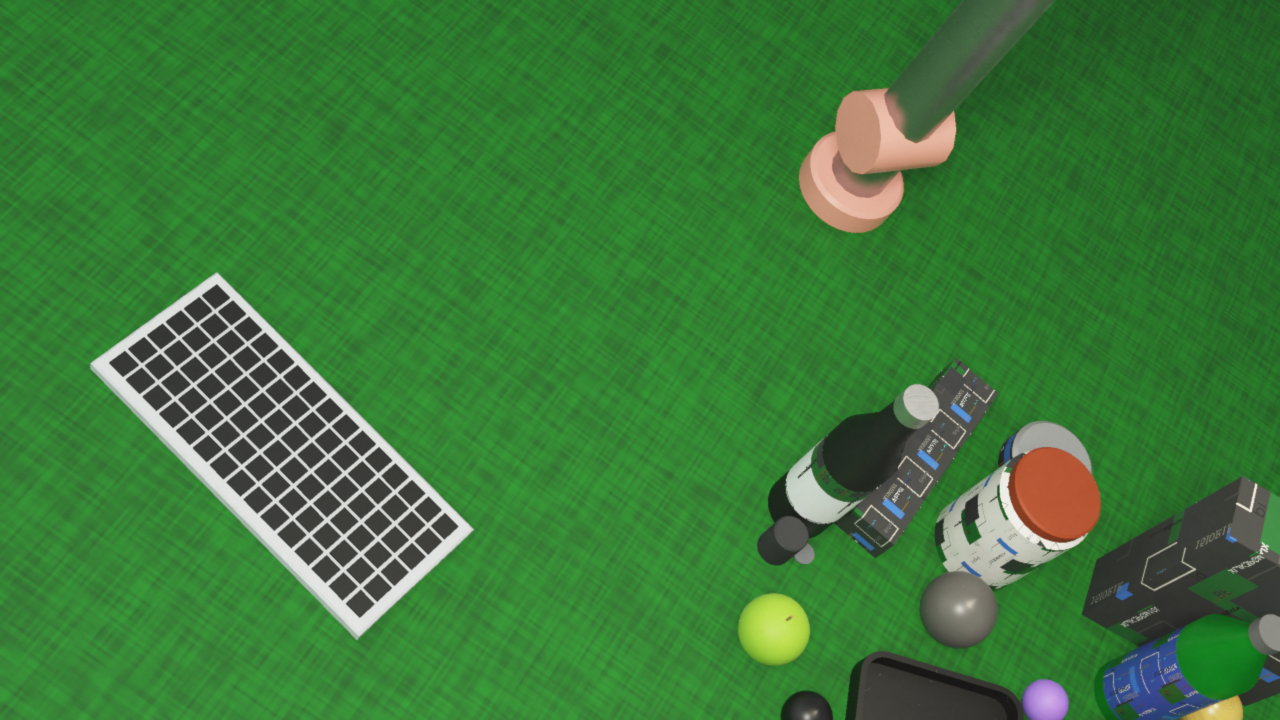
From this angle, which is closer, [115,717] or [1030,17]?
[115,717]

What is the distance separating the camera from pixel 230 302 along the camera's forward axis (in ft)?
4.33

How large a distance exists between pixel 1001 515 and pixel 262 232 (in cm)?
67.1

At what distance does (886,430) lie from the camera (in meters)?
1.26

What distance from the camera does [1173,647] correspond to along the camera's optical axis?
53.18 inches

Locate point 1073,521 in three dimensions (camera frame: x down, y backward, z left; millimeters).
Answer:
(135, -1344, -362)

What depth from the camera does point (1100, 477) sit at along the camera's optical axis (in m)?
1.55

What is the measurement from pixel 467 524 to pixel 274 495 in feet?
0.51

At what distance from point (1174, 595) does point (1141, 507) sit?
0.571 feet

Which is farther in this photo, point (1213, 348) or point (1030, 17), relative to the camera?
point (1213, 348)

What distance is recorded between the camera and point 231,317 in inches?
51.69

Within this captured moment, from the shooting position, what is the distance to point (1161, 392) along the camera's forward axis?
5.333ft

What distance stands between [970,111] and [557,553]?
0.70 m

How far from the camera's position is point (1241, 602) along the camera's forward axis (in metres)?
1.36

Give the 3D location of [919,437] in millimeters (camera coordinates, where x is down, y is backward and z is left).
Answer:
(70, -1458, -253)

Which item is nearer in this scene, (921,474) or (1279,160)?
(921,474)

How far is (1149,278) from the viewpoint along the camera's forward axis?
1.69 m
